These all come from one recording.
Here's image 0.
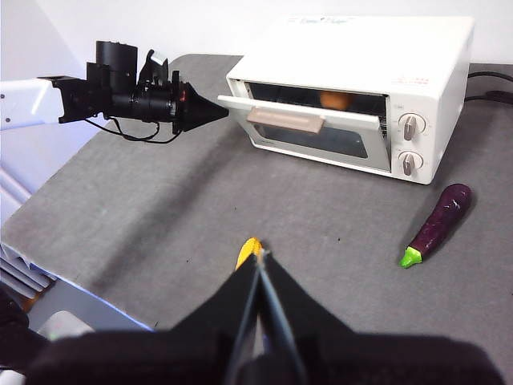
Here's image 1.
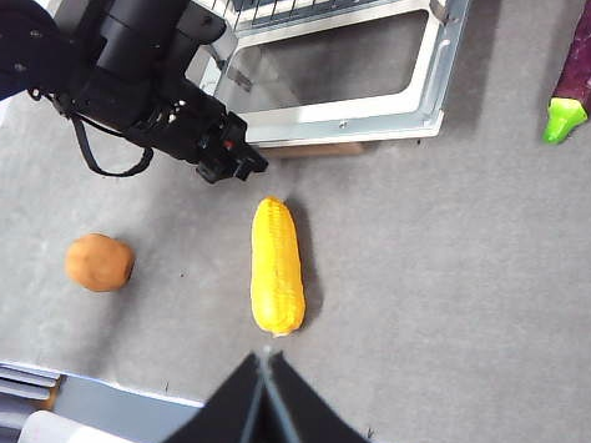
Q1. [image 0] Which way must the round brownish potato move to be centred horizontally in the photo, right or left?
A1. left

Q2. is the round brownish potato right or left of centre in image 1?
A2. left

